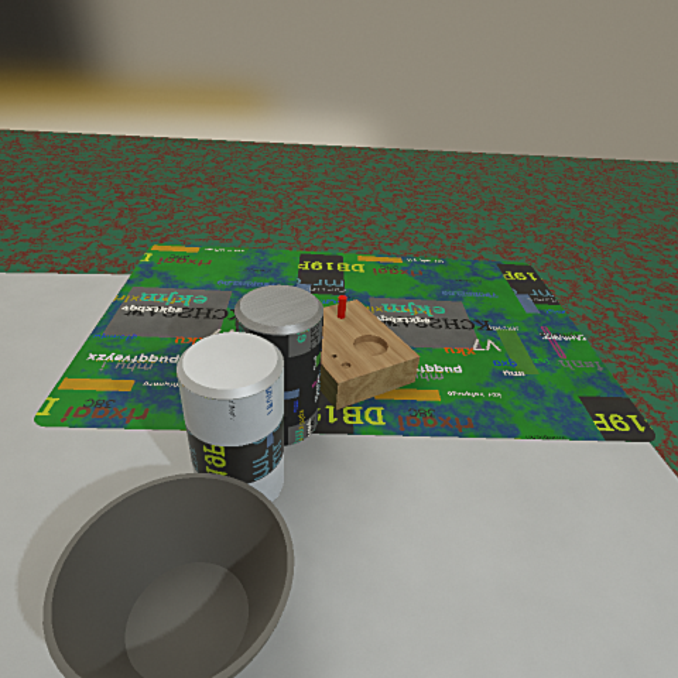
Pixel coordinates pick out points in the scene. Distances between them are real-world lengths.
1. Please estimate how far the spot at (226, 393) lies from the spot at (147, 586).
5.3 in
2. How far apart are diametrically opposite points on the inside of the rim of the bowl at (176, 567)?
4.6 in
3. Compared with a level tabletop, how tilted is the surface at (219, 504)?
70 deg
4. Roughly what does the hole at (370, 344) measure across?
1.4 in
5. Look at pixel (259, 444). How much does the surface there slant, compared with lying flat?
90 deg
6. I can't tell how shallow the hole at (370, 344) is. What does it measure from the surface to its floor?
0.3 in
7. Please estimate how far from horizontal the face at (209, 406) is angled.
90 deg
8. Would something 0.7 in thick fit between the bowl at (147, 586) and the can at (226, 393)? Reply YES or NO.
NO
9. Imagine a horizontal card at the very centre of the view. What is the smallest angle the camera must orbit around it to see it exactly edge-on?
36 deg
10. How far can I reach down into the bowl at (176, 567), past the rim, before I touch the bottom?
2.2 in
